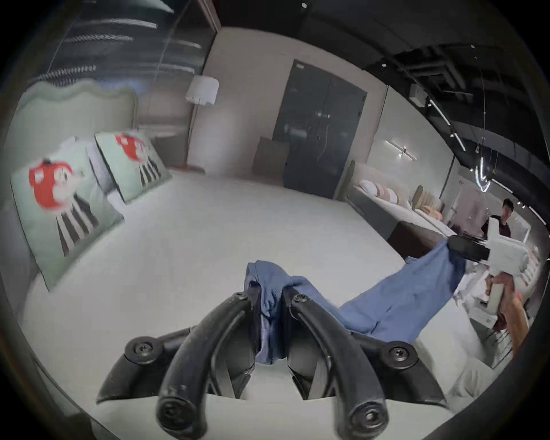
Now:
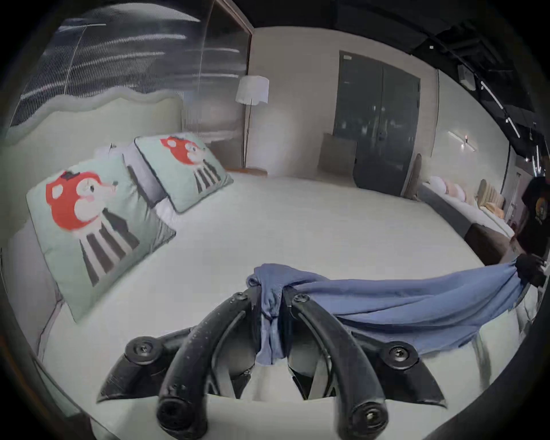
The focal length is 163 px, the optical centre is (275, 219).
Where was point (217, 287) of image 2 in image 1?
[153, 252]
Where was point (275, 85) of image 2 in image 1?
[225, 87]
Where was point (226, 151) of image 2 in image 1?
[170, 147]
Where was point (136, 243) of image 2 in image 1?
[96, 223]
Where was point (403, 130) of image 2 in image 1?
[344, 138]
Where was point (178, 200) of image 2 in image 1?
[126, 191]
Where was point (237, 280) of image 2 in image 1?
[166, 247]
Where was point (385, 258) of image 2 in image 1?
[283, 238]
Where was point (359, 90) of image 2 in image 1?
[303, 99]
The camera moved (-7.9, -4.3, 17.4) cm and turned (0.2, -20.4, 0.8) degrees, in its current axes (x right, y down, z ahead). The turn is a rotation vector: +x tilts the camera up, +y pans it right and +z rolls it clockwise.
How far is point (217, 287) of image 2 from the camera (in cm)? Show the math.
In image 1: (153, 252)
Lens distortion: too large to triangulate
Estimated depth ≈ 31.6 cm
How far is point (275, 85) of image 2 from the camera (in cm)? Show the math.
In image 1: (225, 87)
Lens distortion: too large to triangulate
Estimated depth ≈ 186.8 cm
